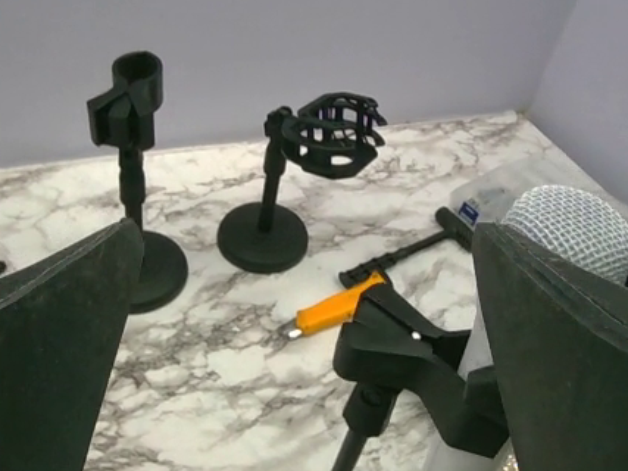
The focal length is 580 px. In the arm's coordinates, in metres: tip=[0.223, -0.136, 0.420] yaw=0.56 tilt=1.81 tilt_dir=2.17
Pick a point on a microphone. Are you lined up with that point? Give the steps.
Microphone: at (566, 231)
Spot straight below the gripper: below the image
Gap right in the image: about 0.083 m
Gap up in the image: about 0.026 m
Image right, in the arm's axes = (cos(yaw), sin(yaw)) = (cos(0.56), sin(0.56)) = (0.847, 0.531)
Image up, in the arm's axes = (-sin(yaw), cos(yaw)) = (-0.531, 0.847)
Move = gap right * image right + gap up * image up = 0.083 * (0.847, 0.531) + 0.026 * (-0.531, 0.847) = (0.056, 0.066) m
New position = tip + move = (0.223, -0.136) + (0.056, 0.066) = (0.279, -0.070) m
Length of the move = sqrt(0.056^2 + 0.066^2) = 0.087 m
Lined up (within 0.02 m)? 0.087 >= 0.02, so no
